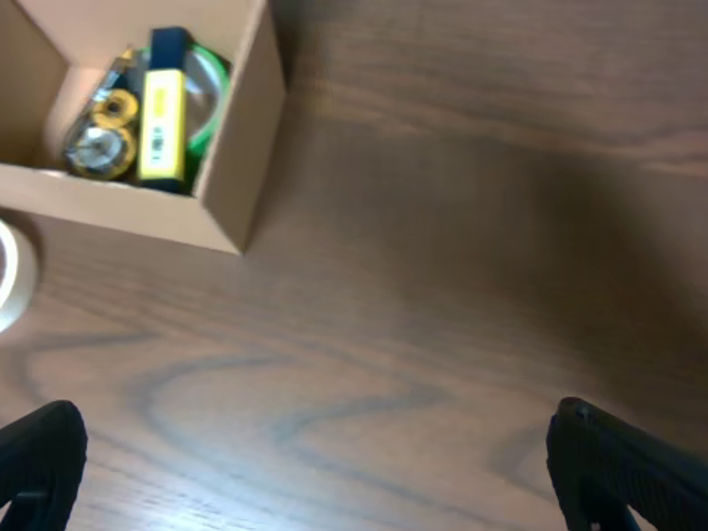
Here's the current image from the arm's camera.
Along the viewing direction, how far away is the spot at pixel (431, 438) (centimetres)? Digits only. 30.2
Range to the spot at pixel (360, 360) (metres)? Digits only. 0.314
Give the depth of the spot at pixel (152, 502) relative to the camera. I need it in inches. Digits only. 11.4
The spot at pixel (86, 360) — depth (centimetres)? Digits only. 31.1
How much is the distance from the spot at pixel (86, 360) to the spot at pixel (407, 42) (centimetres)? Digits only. 33.5
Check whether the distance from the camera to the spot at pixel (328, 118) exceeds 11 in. yes
